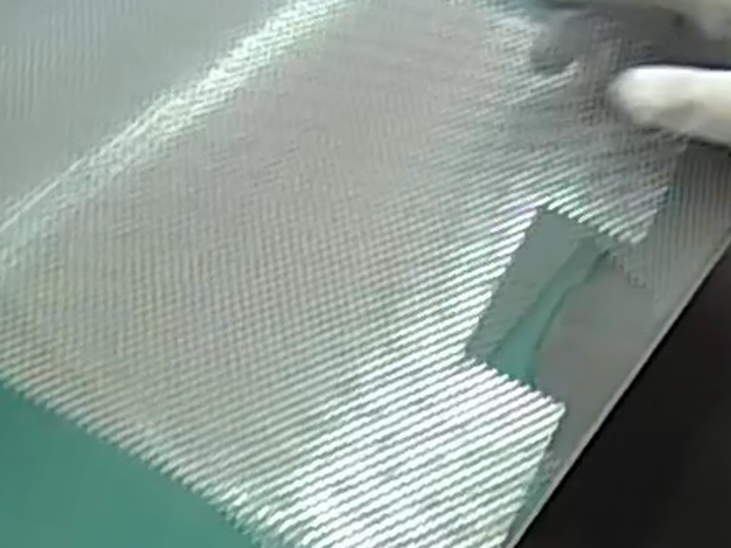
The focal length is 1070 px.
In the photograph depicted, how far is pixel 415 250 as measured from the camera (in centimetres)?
41.9

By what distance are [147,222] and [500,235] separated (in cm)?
13.8

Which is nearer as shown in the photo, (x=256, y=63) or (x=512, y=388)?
(x=512, y=388)

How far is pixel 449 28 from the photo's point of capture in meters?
0.465

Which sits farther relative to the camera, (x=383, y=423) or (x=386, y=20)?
(x=386, y=20)

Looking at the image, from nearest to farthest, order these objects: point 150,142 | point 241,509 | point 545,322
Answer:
point 241,509
point 545,322
point 150,142

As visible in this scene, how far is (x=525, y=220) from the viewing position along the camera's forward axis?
423 mm

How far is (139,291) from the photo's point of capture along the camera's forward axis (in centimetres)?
39.9

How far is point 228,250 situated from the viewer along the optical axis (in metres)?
0.417

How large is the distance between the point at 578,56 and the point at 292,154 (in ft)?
0.407

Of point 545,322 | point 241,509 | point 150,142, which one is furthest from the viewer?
point 150,142

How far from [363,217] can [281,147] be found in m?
0.047

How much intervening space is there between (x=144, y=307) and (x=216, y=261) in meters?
0.034

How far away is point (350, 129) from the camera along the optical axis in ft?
1.447

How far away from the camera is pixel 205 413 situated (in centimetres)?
37.9

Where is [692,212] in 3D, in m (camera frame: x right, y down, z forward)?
(0.129, -0.025, 0.419)

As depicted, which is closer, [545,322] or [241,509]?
[241,509]

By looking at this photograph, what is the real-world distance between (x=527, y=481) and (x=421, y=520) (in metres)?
0.038

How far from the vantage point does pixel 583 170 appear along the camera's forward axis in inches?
16.91

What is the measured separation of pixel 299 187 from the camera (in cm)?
42.8

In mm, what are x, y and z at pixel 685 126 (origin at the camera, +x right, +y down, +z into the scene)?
(121, -56, 397)

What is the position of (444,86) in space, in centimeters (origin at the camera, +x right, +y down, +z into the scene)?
(3.4, -8.0, 44.8)

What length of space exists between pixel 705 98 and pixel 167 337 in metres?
0.217
